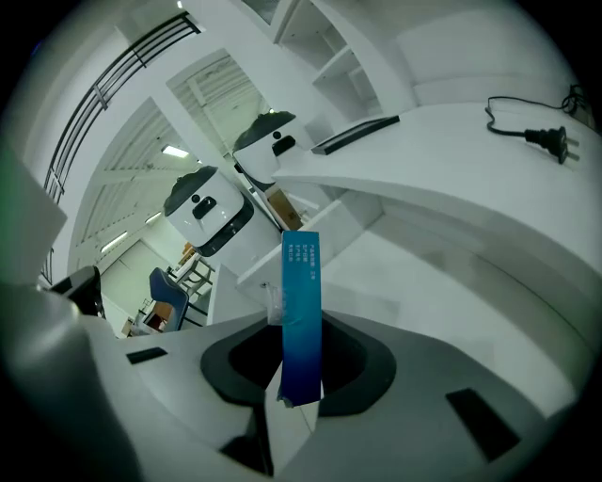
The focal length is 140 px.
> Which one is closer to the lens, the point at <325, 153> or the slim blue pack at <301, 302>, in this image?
I'd say the slim blue pack at <301, 302>.
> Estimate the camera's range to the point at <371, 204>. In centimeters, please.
23.5cm or so.
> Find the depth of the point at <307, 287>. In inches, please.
About 3.3in from the camera.
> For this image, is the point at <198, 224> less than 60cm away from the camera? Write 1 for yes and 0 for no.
0
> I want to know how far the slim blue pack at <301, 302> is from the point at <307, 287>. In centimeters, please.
Roughly 1.0cm in a straight line.
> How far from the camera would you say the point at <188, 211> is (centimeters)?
74.3cm.
